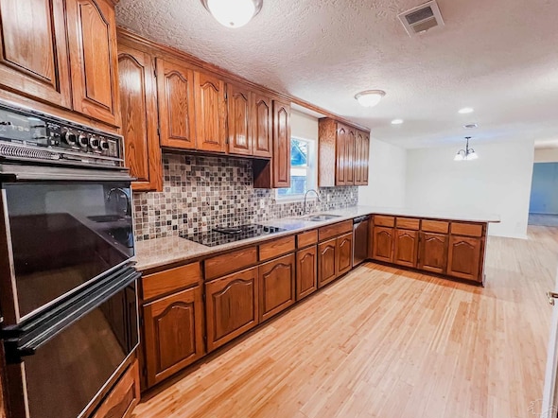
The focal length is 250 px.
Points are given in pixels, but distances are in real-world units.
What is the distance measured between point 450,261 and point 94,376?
391 centimetres

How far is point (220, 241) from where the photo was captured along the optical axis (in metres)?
1.99

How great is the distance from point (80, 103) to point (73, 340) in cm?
100

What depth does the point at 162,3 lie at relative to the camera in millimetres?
1313

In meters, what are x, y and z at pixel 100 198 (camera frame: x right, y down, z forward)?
(-0.81, -0.05, 1.12)

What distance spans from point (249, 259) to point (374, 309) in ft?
5.07

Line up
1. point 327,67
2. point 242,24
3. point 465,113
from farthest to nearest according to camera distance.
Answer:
point 465,113 > point 327,67 > point 242,24

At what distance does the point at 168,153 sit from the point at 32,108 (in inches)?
50.3

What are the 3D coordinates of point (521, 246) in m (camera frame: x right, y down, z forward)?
(5.08, 0.78, 5.22)

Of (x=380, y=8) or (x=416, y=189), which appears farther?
(x=416, y=189)

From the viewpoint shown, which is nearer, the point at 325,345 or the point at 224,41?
the point at 224,41

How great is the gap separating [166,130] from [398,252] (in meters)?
3.58

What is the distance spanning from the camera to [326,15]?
142cm

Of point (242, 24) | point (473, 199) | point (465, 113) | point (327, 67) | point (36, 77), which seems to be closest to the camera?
point (36, 77)

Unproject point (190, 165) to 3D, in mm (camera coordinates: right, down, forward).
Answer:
(-818, -400, 2274)

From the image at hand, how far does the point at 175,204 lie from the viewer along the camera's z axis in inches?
86.0

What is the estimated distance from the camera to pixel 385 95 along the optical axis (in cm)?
276

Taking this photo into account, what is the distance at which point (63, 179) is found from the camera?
2.93 feet

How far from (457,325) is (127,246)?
2.89 metres

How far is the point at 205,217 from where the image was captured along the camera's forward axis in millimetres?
2423

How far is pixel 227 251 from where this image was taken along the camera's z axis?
191 centimetres

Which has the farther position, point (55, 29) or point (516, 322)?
point (516, 322)

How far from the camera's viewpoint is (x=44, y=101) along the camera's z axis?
914mm
